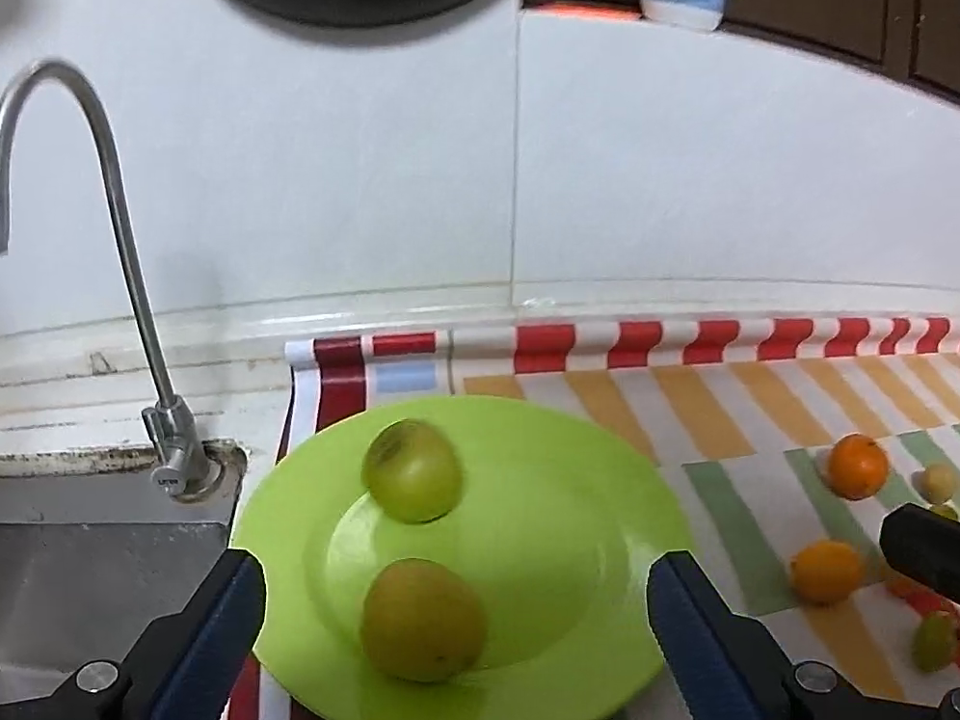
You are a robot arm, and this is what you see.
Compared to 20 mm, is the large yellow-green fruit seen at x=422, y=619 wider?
Yes.
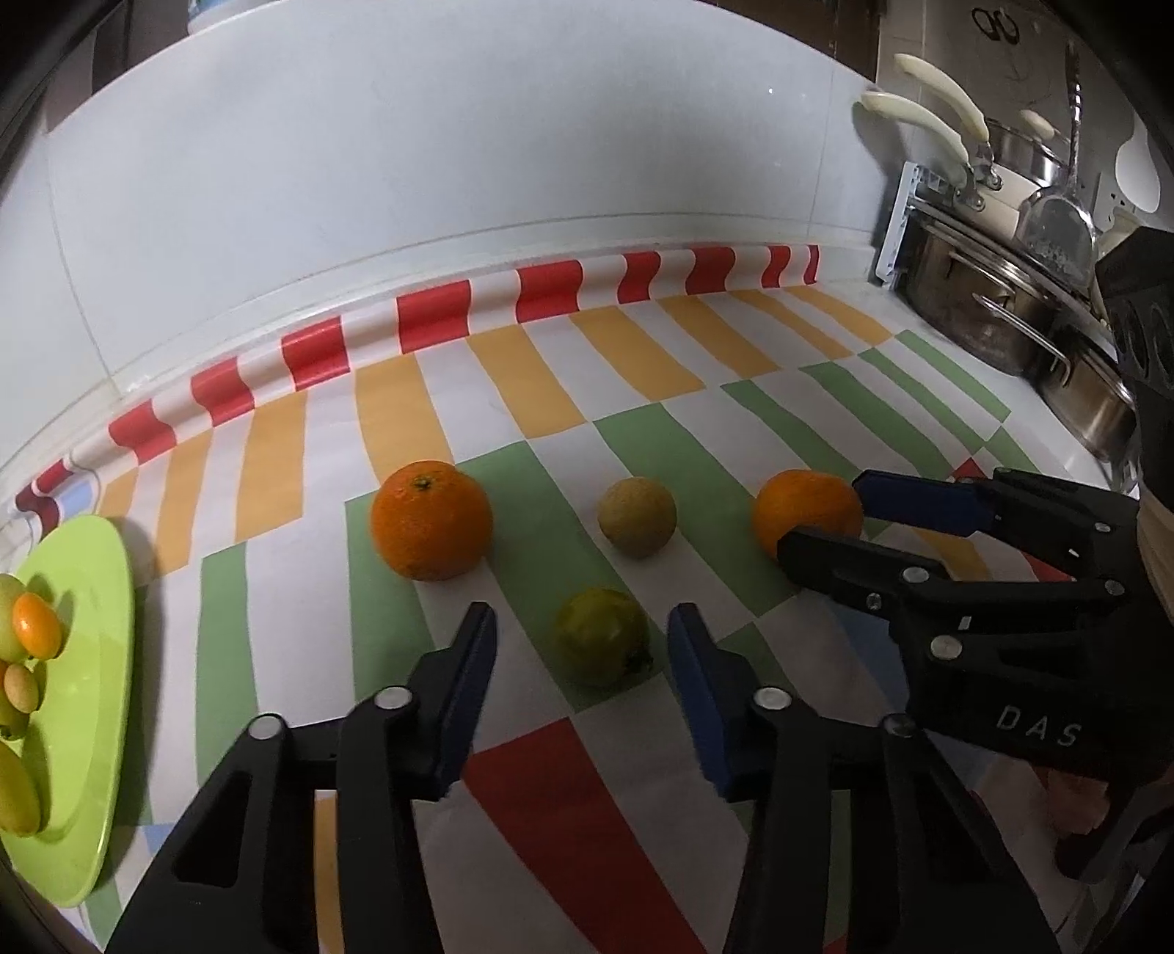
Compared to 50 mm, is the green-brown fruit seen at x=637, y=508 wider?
No.
